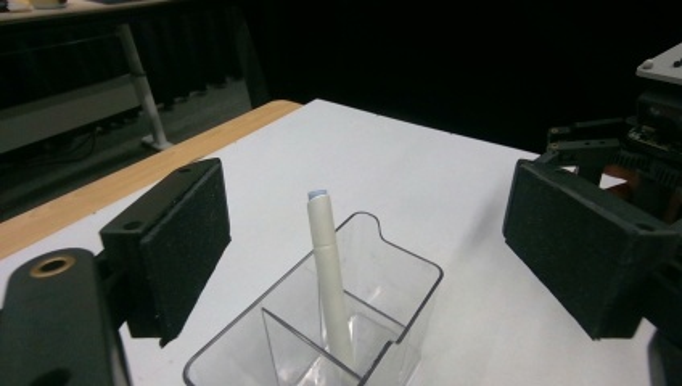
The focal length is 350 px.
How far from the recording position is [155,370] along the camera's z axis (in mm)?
240

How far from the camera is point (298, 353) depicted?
0.560 feet

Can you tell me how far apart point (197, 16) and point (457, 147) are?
7.697 feet

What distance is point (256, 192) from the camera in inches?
16.18

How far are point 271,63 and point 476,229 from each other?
113.7 cm

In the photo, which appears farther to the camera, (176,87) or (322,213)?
(176,87)

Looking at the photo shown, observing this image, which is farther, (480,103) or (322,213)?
(480,103)

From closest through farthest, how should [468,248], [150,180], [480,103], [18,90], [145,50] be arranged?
[468,248], [150,180], [480,103], [18,90], [145,50]

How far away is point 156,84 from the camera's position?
2.21 metres

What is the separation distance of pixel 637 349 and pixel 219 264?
33.6 centimetres

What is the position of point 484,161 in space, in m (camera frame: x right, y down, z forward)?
(0.189, -0.042, 0.457)

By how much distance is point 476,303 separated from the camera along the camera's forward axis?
28.5cm

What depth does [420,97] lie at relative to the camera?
84.6 centimetres

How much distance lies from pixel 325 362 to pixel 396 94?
820mm

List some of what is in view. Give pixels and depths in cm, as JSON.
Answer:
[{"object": "white pen", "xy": [328, 282], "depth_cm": 19.3}]

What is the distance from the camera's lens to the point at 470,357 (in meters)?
0.25

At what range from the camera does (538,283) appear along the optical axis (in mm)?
299

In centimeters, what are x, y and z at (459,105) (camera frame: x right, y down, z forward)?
(26.5, -19.8, 78.2)
